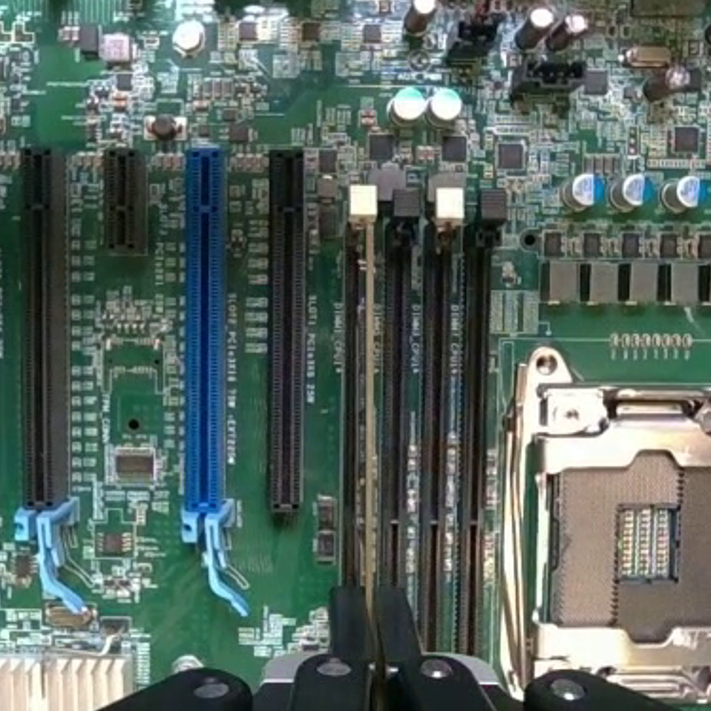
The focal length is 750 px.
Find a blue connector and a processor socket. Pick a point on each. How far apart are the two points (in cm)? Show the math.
Blue connector: at (203, 514), depth ~ 18.8 cm
Processor socket: at (658, 486), depth ~ 19.6 cm
Difference in the image plane ~ 11.9 cm
Depth difference = 19.6 - 18.8 = 0.8 cm
Total distance = sqrt(difference in the image plane**2 + depth difference**2) = sqrt(11.9**2 + 0.8**2) = 11.9 cm
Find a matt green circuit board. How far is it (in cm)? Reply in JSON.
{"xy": [291, 72], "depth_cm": 19.3}
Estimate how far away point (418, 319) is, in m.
0.19
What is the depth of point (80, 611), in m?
0.19
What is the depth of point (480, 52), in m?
0.19
